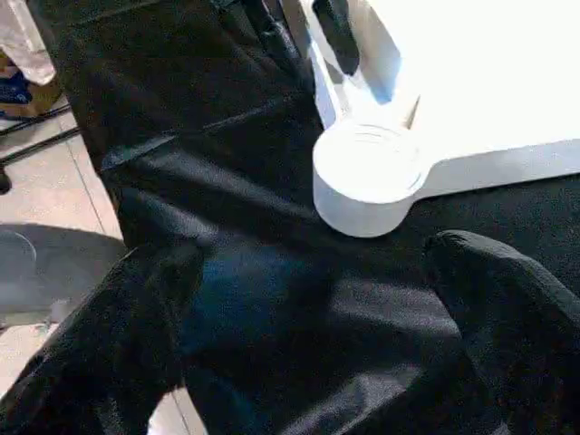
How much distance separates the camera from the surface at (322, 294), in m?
0.186 meters
